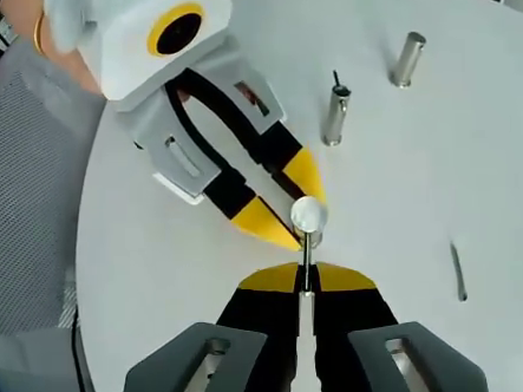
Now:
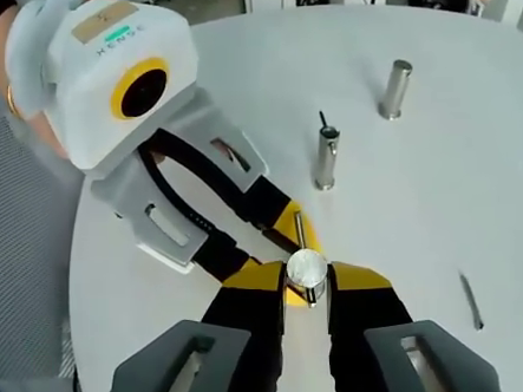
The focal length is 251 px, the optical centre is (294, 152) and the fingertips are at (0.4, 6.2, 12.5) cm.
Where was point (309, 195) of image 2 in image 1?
[318, 147]
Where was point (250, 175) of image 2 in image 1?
[268, 119]
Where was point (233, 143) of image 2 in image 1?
[255, 88]
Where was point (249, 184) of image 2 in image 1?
[266, 128]
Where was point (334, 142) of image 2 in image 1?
[345, 100]
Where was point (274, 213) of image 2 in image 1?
[285, 157]
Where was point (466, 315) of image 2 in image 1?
[451, 285]
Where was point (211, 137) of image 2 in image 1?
[236, 80]
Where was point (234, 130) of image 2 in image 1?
[257, 76]
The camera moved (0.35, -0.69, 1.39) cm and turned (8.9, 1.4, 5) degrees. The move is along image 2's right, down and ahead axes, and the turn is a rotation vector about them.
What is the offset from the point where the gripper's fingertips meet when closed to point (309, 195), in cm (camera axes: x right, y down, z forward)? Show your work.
In image 1: (318, 147)
Lens distortion: small
Without the rotation = (318, 147) rotated by (-8.9, -1.4, -5) degrees = (313, 184)
Parallax in y = 184 - 195 = -11 px
Pixels from centre = 184 - 152 = 32 px
Depth = (focal length * move down - pixels from centre * move ahead) / parallax = (251 * (-0.69) - 32 * 1.39) / (-11) = (-173.19 - 44.48) / (-11) = -217.67 / (-11) = 19.8 cm
Right of the camera = (x - centre x) * depth / focal length = (309 - 294) * 19.8 / 251 = 1.2 cm
Down from the camera = (y - centre y) * depth / focal length = (195 - 152) * 19.8 / 251 = 3.4 cm
Offset = (right, down, depth) - fingertips = (1.2, 3.4, 19.8) - (0.4, 6.2, 12.5) = (0.8, -2.8, 7.3) cm
Between the fingers? no
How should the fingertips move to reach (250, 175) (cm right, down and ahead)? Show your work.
In image 1: (268, 119)
Lens distortion: too large to triangulate
Depth ≈ 13.3 cm
Right of the camera = (x - centre x) * depth / focal length = (250 - 294) * 13.3 / 251 = -2.3 cm
Down from the camera = (y - centre y) * depth / focal length = (175 - 152) * 13.3 / 251 = 1.2 cm
Offset = (right, down, depth) - fingertips = (-2.3, 1.2, 13.3) - (0.4, 6.2, 12.5) = (-2.7, -5.0, 0.8) cm
Between the fingers? no
